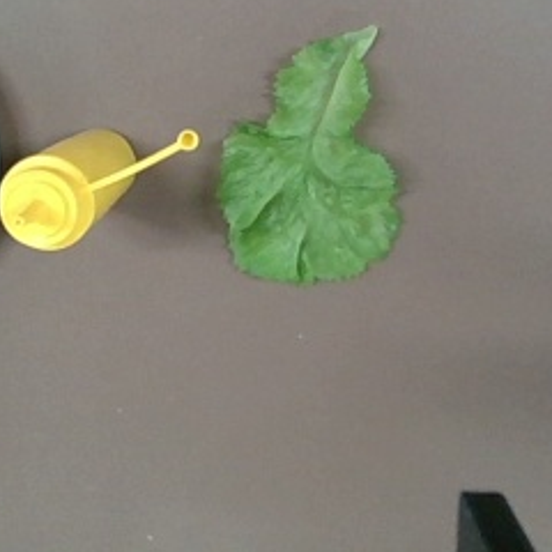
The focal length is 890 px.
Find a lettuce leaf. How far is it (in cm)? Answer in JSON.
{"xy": [311, 166], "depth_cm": 55.3}
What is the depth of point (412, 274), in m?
0.581
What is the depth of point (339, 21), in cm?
55.4
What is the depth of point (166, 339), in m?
0.593
